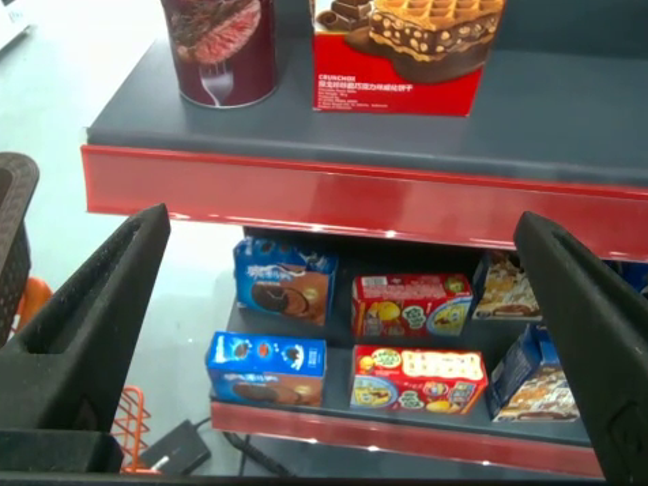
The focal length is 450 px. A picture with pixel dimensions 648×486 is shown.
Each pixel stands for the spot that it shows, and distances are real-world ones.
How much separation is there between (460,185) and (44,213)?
1.613 metres

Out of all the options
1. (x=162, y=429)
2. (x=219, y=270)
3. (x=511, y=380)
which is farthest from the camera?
(x=219, y=270)

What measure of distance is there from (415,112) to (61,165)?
1.772 m

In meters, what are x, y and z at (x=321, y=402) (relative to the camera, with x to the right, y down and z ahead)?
(-0.003, 0.197, 0.547)

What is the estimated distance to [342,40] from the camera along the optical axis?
0.786 feet

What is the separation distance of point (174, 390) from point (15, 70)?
6.336 ft

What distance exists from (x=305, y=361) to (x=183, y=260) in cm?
94.1

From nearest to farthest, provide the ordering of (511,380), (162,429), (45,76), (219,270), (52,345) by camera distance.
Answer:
(52,345) < (511,380) < (162,429) < (219,270) < (45,76)

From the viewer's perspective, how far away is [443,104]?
10.55 inches

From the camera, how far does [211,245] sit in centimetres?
138.7

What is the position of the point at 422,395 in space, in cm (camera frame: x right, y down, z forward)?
(11.6, 18.0, 52.8)

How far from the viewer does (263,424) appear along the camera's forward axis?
0.561 meters

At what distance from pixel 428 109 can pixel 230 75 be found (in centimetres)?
11.8

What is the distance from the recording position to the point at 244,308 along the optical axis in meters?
0.649

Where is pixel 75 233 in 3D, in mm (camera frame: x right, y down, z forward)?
(-816, -31, 1424)

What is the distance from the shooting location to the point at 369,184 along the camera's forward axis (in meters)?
0.249

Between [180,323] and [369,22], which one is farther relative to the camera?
[180,323]

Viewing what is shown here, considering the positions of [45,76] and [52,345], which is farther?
[45,76]

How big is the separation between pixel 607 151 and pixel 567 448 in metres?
0.441

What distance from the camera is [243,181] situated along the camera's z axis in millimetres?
252

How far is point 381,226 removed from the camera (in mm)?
262

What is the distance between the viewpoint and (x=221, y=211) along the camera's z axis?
262mm
